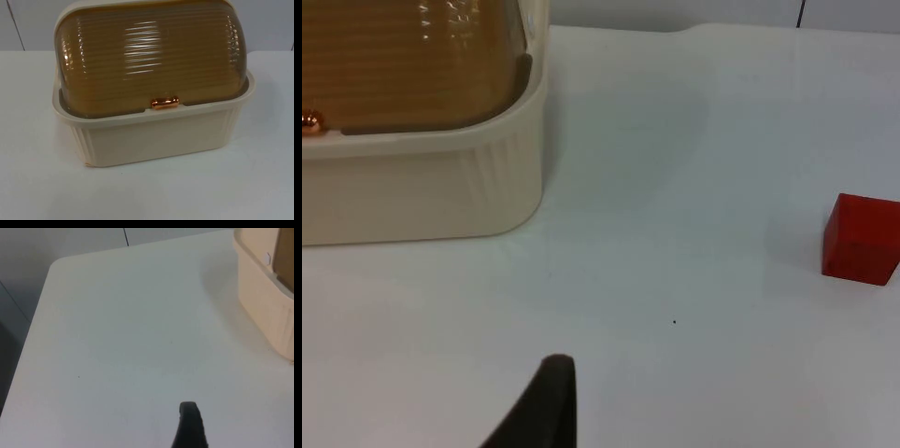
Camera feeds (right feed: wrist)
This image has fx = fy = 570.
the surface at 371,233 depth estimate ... 48.8 centimeters
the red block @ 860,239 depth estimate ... 42.8 centimeters
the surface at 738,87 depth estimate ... 63.7 centimeters
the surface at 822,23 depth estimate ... 69.9 centimeters
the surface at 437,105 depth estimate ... 39.3 centimeters
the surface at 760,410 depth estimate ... 39.5 centimeters
